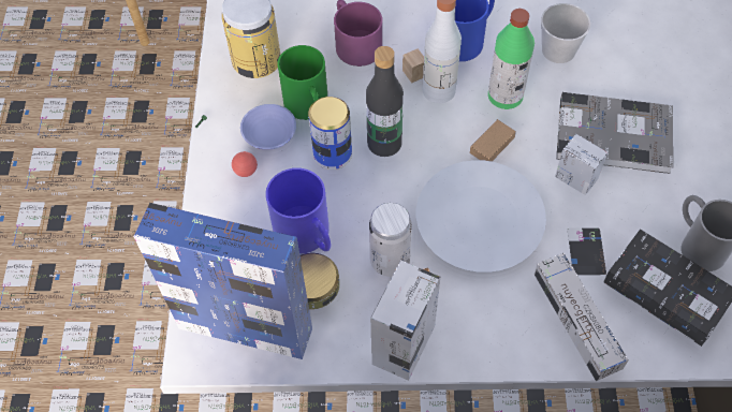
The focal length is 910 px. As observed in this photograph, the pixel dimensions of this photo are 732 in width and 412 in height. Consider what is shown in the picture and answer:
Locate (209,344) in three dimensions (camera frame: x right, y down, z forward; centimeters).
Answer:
(-23.6, 21.0, 137.8)

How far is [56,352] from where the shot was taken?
229.4 centimetres

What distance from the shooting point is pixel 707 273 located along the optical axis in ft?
4.53

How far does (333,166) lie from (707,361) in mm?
672

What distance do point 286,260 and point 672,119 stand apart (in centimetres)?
79.7

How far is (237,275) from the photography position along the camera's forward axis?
1.16 meters

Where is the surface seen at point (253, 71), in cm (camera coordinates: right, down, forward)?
(-19.8, -23.8, 162.1)

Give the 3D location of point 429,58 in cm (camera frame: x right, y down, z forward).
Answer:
(10.7, -24.7, 152.1)

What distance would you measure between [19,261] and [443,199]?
4.617 ft

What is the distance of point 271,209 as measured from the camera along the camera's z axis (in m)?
1.37

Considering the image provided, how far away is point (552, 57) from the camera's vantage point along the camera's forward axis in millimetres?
1643

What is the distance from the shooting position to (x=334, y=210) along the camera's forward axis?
1497mm

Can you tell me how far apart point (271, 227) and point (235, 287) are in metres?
0.30

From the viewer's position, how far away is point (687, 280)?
1.37 metres

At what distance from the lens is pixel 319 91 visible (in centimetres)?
154.7

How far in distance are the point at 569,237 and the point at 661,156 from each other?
8.90 inches

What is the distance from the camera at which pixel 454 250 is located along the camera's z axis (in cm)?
144.2

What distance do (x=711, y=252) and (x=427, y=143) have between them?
19.69 inches
